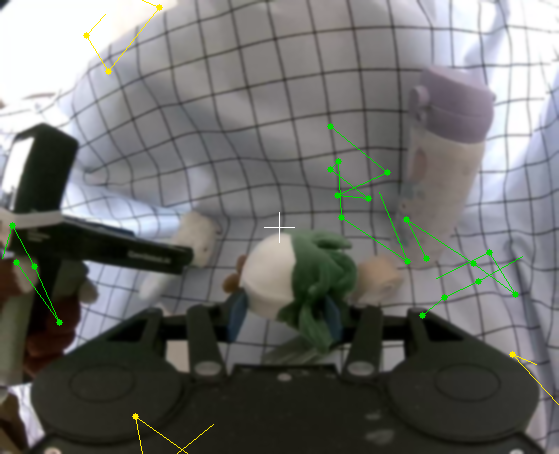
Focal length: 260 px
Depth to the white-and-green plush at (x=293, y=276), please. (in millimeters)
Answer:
121 mm
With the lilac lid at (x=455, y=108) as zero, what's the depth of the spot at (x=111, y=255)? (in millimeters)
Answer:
39 mm
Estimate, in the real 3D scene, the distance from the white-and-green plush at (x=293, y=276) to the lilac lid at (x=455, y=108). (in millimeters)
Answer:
130 mm
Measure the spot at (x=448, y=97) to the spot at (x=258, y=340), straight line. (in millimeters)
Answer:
239 mm
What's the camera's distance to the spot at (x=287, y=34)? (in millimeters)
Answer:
163 mm
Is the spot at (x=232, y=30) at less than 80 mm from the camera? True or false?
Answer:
false
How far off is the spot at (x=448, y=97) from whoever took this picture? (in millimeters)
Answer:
112 mm
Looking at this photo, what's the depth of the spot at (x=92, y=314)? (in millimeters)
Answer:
253 mm
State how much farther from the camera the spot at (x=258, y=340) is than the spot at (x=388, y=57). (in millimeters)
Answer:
60 mm
